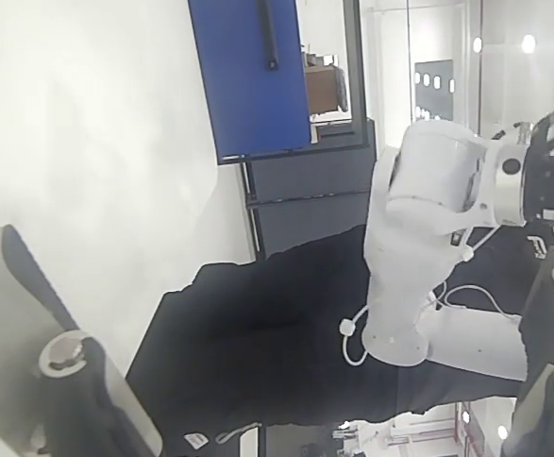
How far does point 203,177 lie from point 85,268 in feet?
1.117

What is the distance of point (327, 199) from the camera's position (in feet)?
16.899

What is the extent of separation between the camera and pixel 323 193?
16.903 feet

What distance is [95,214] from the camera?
0.951 feet

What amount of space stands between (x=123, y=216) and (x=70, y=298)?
0.303 feet

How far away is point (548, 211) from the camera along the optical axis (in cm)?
35.0

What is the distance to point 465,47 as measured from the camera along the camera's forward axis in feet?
22.725

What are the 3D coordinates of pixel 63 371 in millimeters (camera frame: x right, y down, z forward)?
(-37, 25, 80)

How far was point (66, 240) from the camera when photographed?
0.252 meters

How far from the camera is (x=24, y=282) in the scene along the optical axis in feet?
0.323

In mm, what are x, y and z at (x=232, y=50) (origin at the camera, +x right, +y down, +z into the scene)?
(-66, -267, 685)

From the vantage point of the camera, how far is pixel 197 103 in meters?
0.617

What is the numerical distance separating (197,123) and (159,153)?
19.0cm

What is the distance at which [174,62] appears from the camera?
519mm

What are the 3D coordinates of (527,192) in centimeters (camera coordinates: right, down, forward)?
(21.2, -3.1, 36.2)
